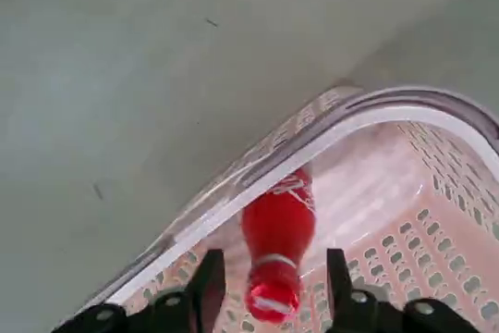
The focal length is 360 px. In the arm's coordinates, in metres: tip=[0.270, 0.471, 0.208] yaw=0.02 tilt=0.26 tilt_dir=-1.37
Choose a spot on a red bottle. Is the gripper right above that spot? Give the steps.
Red bottle: at (280, 218)
Spot straight below the gripper: (278, 118)
Gap right in the picture ≈ 0.000 m
Gap up in the picture ≈ -0.041 m
Picture right, in the arm's axes = (cos(yaw), sin(yaw)) = (cos(0.02), sin(0.02)) = (1.000, 0.020)
Picture up, in the arm's axes = (-sin(yaw), cos(yaw)) = (-0.020, 1.000)
Move = gap right · picture right + gap up · picture up = 0.000 · (1.000, 0.020) + (-0.041) · (-0.020, 1.000) = (0.001, -0.041) m
New position = tip + move = (0.270, 0.471) + (0.001, -0.041) = (0.271, 0.430) m
Length of the move = √(0.001² + (-0.041)²) = 0.041 m
Lined up (within 0.02 m)? 0.041 ≥ 0.02, so no
